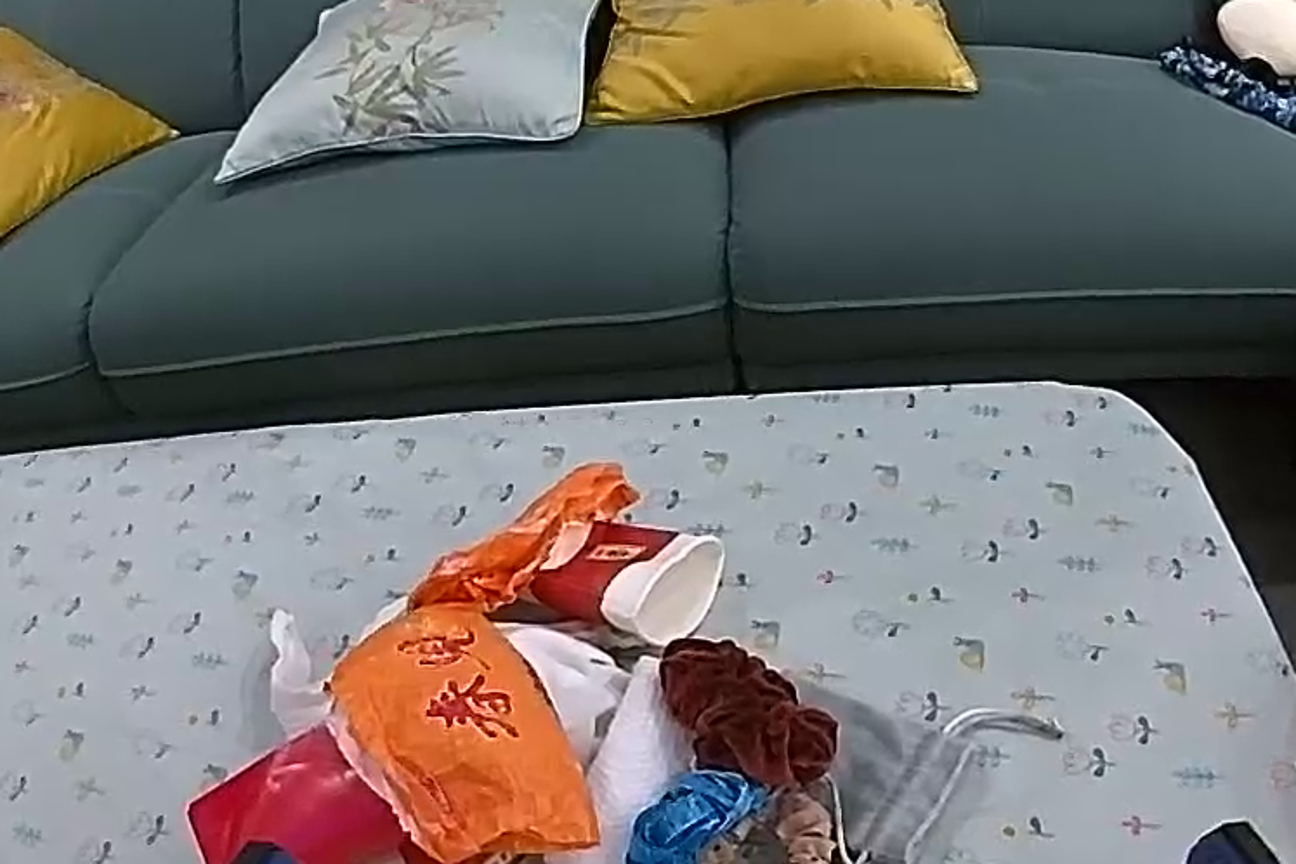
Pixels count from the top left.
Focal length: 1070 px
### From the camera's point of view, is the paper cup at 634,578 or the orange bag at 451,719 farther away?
The paper cup.

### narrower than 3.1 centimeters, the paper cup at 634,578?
No.

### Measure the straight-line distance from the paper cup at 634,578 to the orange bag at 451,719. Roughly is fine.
0.12 meters.

